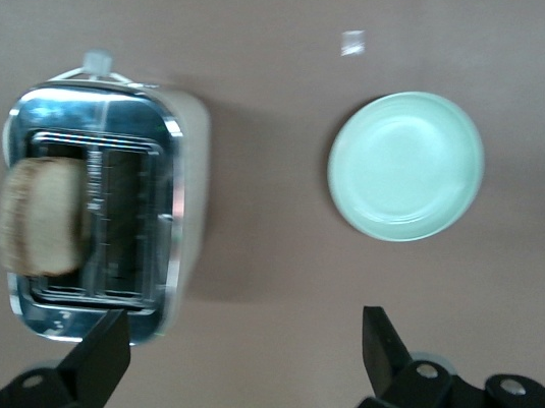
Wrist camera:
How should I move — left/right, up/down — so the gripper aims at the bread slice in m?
Left 0.17 m, up 0.01 m
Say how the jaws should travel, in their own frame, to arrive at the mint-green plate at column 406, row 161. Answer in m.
Right 0.19 m, up 0.04 m, forward 0.37 m
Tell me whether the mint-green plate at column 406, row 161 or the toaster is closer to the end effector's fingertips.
The toaster
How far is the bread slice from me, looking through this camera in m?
Around 0.31 m
